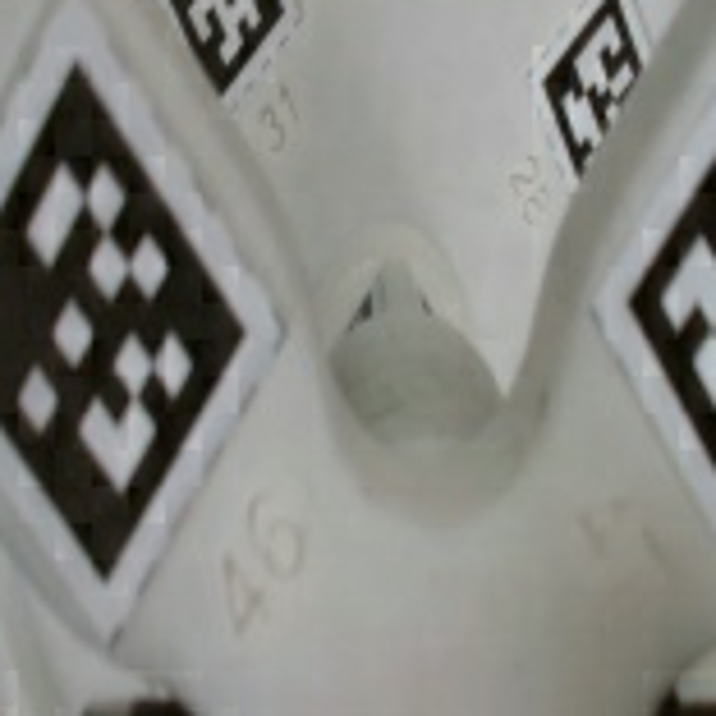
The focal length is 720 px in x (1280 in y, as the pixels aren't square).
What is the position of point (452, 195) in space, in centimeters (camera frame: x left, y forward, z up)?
(-1.9, 14.3, 1.8)

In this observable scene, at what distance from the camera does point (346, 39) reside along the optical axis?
0.456ft

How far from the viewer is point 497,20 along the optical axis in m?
0.139

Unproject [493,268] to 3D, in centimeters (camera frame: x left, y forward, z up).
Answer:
(-2.7, 14.5, 1.0)

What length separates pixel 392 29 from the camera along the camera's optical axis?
139 millimetres

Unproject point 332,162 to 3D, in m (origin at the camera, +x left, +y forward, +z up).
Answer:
(0.005, 0.142, 0.022)

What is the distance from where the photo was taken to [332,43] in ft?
0.457

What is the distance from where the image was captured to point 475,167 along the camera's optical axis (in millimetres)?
143

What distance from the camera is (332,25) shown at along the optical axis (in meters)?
0.139

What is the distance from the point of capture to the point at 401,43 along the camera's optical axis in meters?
0.139

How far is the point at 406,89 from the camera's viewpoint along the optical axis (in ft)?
0.461

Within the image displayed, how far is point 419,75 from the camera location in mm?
140
